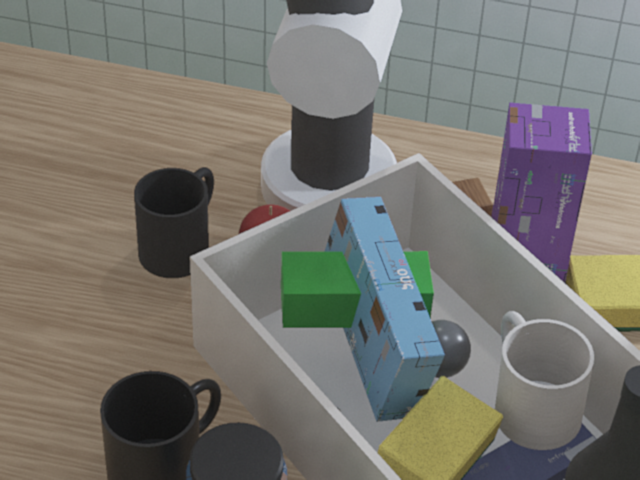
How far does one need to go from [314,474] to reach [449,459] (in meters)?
0.129

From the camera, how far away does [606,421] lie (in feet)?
4.417

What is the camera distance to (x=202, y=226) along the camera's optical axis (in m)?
1.461

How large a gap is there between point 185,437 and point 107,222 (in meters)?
0.372

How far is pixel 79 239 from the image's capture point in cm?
152.1

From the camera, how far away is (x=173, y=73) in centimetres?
196.0

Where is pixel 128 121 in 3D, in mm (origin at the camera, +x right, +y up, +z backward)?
(-212, 131, -1658)

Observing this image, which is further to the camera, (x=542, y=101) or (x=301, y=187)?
(x=542, y=101)

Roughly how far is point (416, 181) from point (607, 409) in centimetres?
29.2

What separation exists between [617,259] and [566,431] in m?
0.258

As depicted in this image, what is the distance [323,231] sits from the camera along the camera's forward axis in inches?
55.98

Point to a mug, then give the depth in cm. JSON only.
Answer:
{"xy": [543, 364], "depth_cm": 132.0}

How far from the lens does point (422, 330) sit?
4.095 ft

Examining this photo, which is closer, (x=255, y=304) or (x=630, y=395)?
(x=630, y=395)

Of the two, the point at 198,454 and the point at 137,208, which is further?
the point at 137,208

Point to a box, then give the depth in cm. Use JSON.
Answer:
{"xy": [385, 311], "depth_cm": 125.4}

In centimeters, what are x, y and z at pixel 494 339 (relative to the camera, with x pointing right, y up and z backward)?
(16.8, -9.6, -143.8)

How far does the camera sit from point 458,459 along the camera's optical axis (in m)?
1.234

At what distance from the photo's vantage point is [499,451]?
128.6 cm
